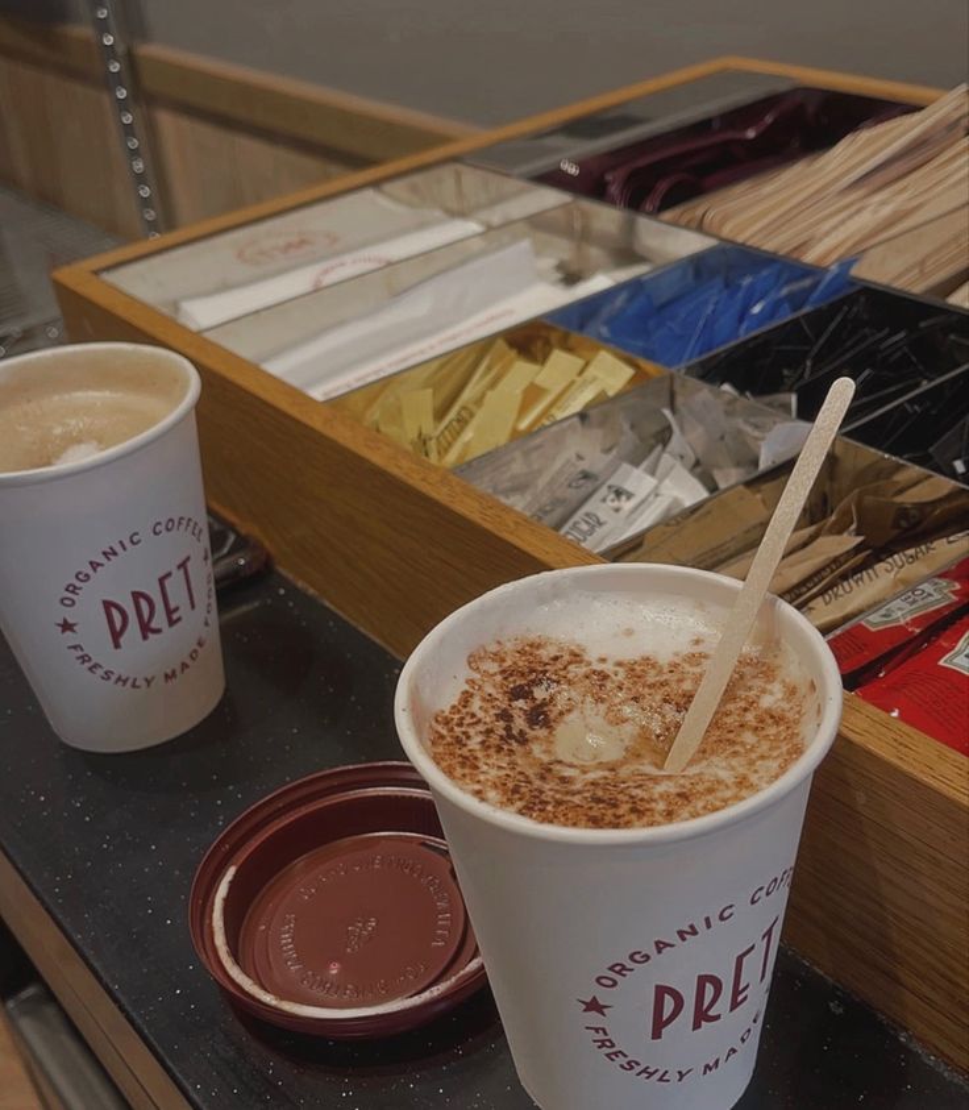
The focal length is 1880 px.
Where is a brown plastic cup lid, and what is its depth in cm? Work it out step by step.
Pixel: (337, 907)
Endpoints: (203, 860), (479, 957)
Size in the image = √((479 - 203)² + (957 - 860)²) = 293 px
Actual size ≈ 7.7 cm
Distance from the camera = focal length × actual size / size in the image = 1880 × 7.7 / 293 = 49.4 cm
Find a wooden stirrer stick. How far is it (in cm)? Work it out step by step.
Pixel: (760, 576)
Endpoints: (673, 770), (847, 378)
Size in the image = √((847 - 673)² + (770 - 378)²) = 429 px
Actual size ≈ 9.5 cm
Distance from the camera = focal length × actual size / size in the image = 1880 × 9.5 / 429 = 41.6 cm
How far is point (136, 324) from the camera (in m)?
0.63
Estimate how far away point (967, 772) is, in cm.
42.5
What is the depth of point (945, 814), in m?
0.42
